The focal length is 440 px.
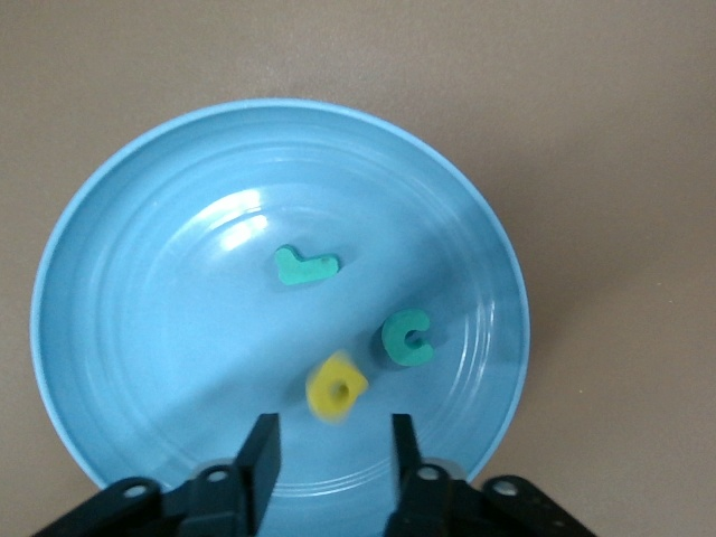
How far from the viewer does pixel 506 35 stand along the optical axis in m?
0.181

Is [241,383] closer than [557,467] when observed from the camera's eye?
Yes

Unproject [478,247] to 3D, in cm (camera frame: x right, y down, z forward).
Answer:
(4.9, -1.1, 18.1)

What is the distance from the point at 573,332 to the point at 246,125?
17.6 cm

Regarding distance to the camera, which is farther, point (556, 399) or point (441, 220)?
point (556, 399)

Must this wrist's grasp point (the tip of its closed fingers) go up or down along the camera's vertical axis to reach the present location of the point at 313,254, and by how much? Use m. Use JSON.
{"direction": "up", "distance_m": 0.070}

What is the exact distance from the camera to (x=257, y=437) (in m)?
0.140

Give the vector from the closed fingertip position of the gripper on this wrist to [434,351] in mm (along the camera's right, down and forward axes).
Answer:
(44, -26, 36)

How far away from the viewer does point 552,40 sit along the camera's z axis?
7.20 inches

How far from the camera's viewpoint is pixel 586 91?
0.617 feet

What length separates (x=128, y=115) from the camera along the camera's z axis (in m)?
0.176

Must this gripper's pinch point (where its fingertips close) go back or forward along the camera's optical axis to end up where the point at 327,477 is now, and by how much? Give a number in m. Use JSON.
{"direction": "forward", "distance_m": 0.044}

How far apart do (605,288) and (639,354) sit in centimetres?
4.1

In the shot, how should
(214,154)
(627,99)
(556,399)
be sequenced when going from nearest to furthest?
(214,154)
(627,99)
(556,399)

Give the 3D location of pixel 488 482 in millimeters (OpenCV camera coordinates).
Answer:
(33, 54, 111)

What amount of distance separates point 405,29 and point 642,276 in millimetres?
159

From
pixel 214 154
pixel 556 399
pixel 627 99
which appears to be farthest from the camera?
pixel 556 399

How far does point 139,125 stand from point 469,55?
14.0 centimetres

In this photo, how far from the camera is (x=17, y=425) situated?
7.83 inches

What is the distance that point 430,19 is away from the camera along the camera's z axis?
0.178m

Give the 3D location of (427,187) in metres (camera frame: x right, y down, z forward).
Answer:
(0.027, -0.035, 0.175)

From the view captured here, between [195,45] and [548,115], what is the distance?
15.1 cm

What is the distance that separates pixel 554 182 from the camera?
0.195 metres

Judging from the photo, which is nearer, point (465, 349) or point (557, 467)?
point (465, 349)

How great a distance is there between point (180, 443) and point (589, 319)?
202 mm

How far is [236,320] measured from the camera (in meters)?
0.192

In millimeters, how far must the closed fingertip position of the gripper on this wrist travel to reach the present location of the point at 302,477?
59
